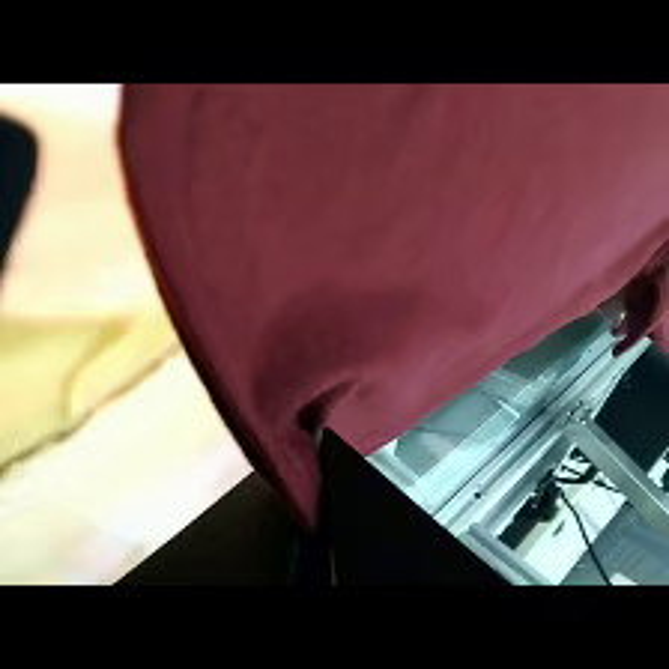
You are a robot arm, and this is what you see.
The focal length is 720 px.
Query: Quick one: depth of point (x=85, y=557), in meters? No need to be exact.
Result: Roughly 0.21 meters from the viewpoint.
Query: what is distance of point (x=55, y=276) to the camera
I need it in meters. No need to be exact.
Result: I'd estimate 0.14 meters.
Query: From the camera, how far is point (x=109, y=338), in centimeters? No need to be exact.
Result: 16 centimeters, roughly.
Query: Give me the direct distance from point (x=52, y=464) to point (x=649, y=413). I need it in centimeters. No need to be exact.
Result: About 64 centimeters apart.
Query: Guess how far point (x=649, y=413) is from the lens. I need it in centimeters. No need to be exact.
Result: 69 centimeters, roughly.
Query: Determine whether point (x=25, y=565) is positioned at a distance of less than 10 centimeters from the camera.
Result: No.
